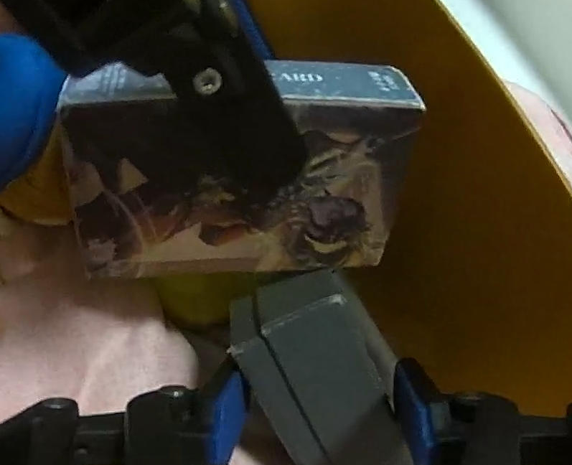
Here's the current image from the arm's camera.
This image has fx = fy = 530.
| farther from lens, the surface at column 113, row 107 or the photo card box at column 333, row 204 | The photo card box at column 333, row 204. |
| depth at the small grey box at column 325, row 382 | 0.13 meters. |
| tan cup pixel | Not visible. |
